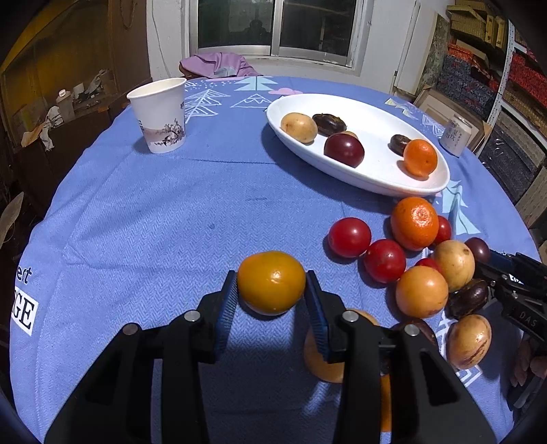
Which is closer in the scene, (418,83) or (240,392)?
(240,392)

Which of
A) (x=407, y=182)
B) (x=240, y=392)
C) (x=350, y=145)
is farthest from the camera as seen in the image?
(x=407, y=182)

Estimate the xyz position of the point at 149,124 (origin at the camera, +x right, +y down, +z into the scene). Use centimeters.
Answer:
(-13.6, -11.4, 18.9)

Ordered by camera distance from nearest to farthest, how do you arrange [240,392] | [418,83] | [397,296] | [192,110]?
1. [240,392]
2. [397,296]
3. [192,110]
4. [418,83]

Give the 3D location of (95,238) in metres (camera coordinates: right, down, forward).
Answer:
(-0.151, 0.012, 0.135)

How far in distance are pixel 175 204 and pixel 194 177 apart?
3.9cm

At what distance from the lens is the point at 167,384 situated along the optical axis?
0.043 m

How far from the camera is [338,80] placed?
1.119 m

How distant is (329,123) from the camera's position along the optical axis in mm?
238

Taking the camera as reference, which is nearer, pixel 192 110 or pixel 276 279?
pixel 276 279

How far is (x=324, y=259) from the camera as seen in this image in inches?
5.84

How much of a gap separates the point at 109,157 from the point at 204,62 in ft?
3.050

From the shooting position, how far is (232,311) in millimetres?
102

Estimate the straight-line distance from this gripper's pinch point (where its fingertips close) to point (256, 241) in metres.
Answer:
0.034

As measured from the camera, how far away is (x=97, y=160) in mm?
205

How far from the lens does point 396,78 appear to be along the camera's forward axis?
1033 mm

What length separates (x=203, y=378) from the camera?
0.091 m

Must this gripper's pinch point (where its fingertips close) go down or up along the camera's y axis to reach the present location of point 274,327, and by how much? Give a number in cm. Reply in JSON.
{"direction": "down", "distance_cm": 2.6}

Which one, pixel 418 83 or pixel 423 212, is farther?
pixel 418 83

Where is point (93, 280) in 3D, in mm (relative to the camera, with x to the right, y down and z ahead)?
(-136, 42, 115)

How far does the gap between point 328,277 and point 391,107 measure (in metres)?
0.554

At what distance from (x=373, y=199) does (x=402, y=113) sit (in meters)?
0.436

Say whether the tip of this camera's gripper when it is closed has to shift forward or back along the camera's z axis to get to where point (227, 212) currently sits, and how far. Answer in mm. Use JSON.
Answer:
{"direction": "forward", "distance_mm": 40}

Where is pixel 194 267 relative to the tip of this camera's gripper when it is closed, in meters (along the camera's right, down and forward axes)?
(-0.052, -0.006, 0.006)

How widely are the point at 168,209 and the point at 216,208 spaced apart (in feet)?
0.141

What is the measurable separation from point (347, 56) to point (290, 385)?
1677 mm

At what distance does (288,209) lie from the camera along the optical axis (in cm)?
17.6
